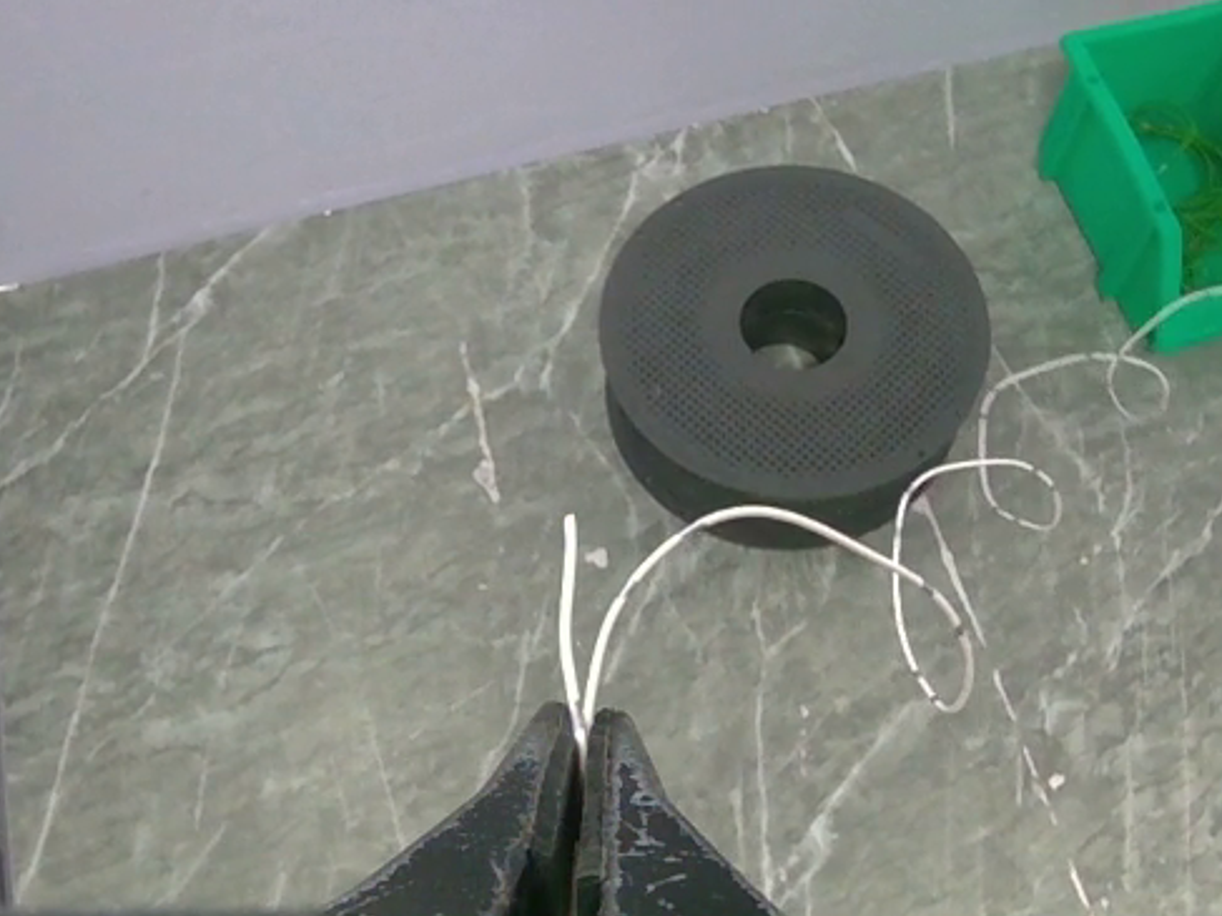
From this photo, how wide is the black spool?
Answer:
195 mm.
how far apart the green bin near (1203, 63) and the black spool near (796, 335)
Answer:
305 mm.
